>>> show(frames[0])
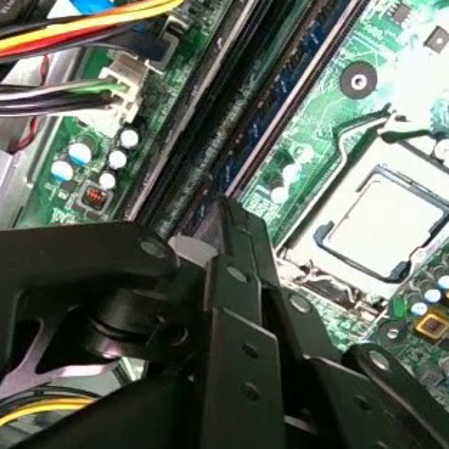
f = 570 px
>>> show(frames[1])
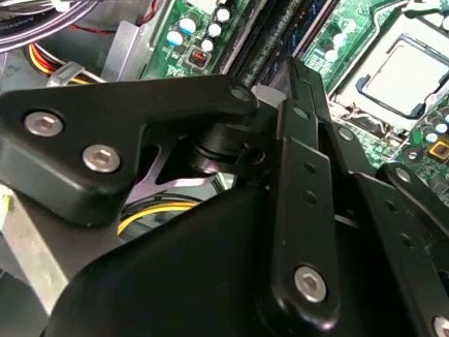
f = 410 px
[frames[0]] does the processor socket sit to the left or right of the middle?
right

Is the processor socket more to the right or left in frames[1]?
right

